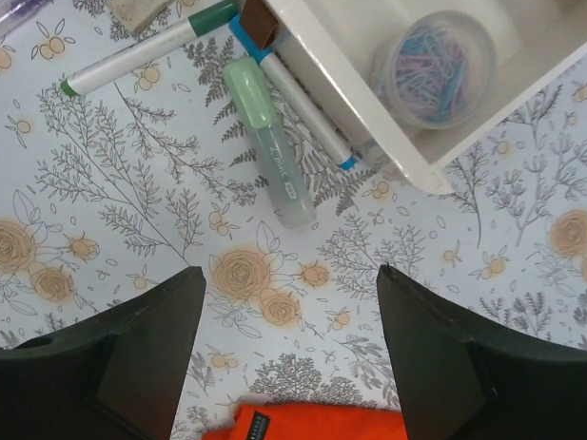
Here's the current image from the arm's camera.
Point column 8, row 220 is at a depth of 26 centimetres.
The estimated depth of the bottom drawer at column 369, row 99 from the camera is 19 centimetres.
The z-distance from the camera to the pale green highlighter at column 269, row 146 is 25 centimetres.
